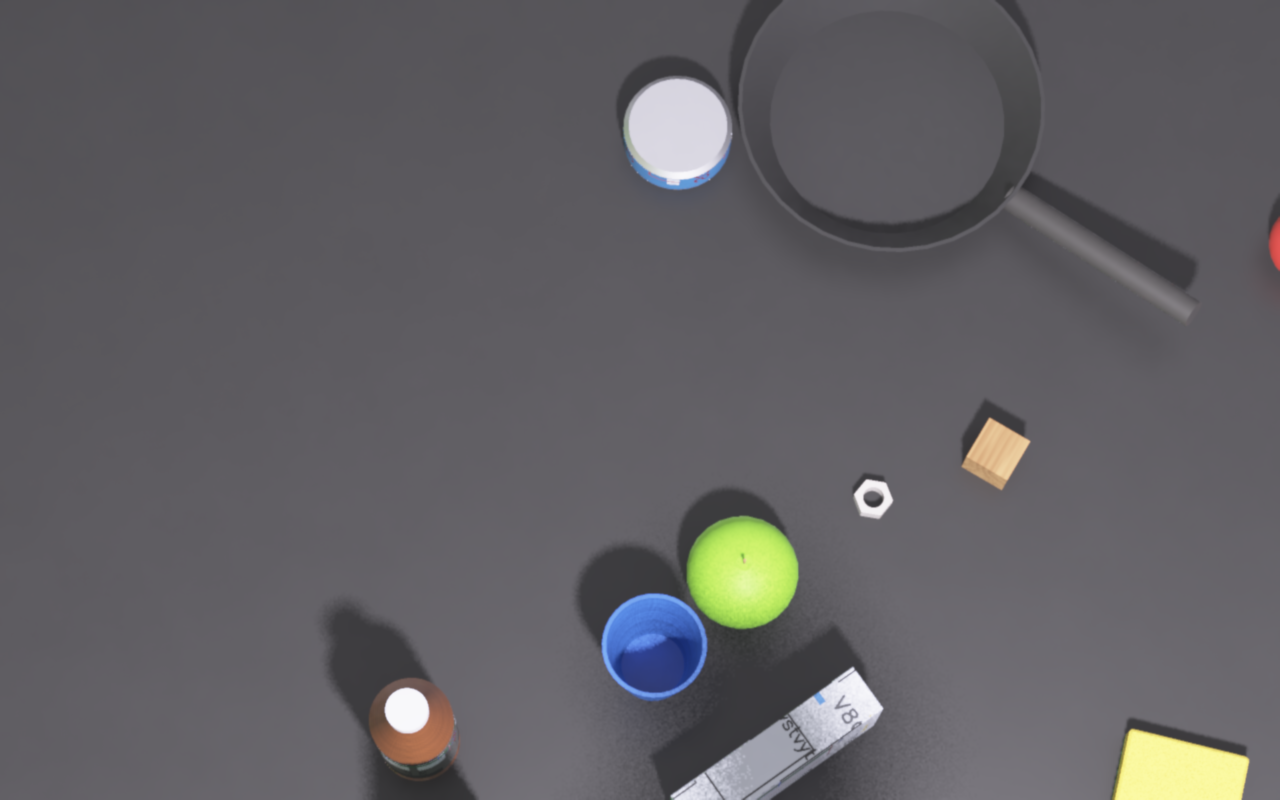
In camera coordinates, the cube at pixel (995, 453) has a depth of 2.47 m.
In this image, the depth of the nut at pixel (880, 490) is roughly 2.48 m.
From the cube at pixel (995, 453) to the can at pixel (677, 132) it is 0.35 m.
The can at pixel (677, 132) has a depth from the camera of 2.53 m.
